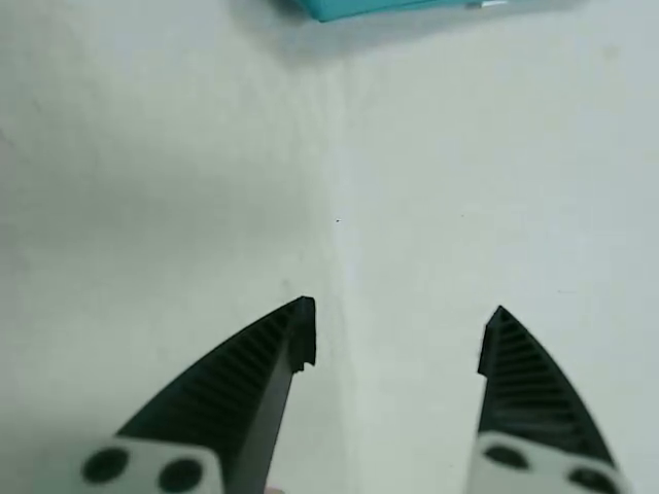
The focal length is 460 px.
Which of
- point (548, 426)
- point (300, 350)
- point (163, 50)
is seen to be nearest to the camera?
point (548, 426)

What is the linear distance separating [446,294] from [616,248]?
80mm

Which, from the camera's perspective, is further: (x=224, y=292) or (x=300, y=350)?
(x=224, y=292)

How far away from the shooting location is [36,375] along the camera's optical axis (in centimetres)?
20.6

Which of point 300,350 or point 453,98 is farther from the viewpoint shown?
point 453,98

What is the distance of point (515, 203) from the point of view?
20.7 centimetres

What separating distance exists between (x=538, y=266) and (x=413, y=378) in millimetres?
77

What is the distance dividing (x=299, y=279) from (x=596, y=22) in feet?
0.553

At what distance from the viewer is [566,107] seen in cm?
20.2

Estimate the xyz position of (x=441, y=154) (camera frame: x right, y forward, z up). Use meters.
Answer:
(0.044, 0.202, 0.040)

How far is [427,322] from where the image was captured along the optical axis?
8.38 inches

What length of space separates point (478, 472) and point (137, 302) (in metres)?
0.171

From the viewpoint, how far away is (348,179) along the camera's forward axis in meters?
0.201

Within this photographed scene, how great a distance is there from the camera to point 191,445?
0.262 feet

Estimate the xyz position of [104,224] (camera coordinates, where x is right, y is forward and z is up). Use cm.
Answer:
(-10.0, 19.8, 1.0)

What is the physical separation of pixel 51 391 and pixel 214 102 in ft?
0.481

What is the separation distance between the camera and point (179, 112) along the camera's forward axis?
0.633 feet

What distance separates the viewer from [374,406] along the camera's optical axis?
0.217 metres

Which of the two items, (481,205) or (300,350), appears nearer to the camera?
(300,350)

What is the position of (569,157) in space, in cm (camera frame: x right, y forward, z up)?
(10.1, 20.5, 3.9)

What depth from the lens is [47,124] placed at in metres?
0.190

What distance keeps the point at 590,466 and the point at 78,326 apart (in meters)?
0.201

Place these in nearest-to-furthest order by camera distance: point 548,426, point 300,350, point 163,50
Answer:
point 548,426, point 300,350, point 163,50
